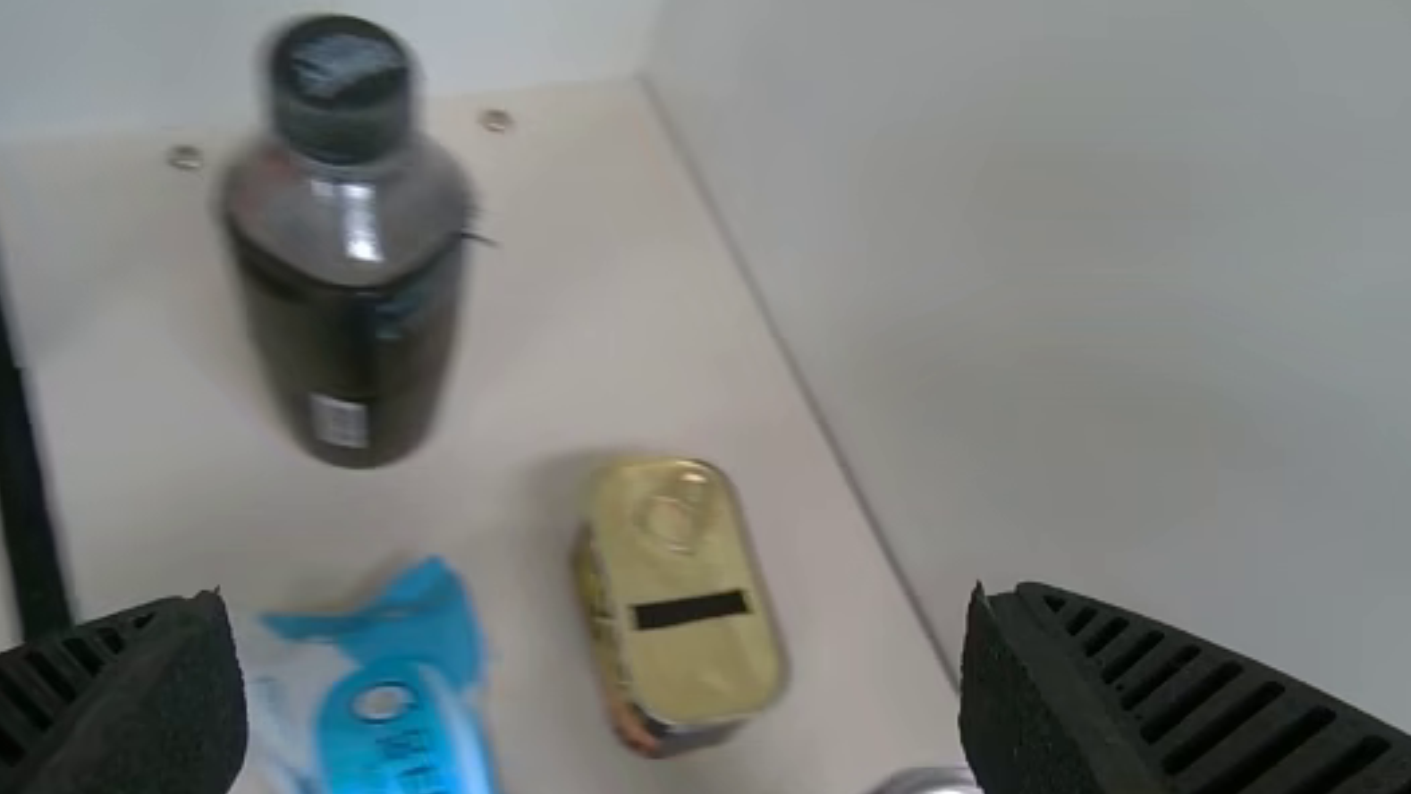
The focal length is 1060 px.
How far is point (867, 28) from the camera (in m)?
0.382
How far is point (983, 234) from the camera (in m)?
0.360
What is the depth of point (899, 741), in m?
0.412
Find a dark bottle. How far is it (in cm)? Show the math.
Position in the image: (344, 205)
Endpoints: (236, 268), (470, 211)
Apparent span = sqrt((470 - 236)**2 + (268 - 211)**2) = 241 px
Actual span ~ 7.3 cm
Distance from the camera = focal length * actual span / apparent span = 1060 * 7.3 / 241 = 32.1 cm
